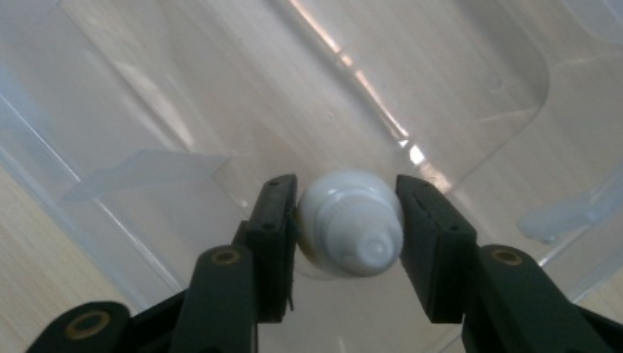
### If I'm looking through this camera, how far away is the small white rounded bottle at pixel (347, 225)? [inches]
I'd estimate 3.0 inches.

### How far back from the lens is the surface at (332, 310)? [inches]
Roughly 7.4 inches from the viewpoint.

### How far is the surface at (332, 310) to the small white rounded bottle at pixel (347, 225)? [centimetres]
It's about 12.7 centimetres.

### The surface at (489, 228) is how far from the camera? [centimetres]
18.3 centimetres, roughly.

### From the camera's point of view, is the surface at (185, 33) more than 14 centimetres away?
yes

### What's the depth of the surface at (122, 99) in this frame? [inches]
The camera is 7.1 inches from the surface at (122, 99).

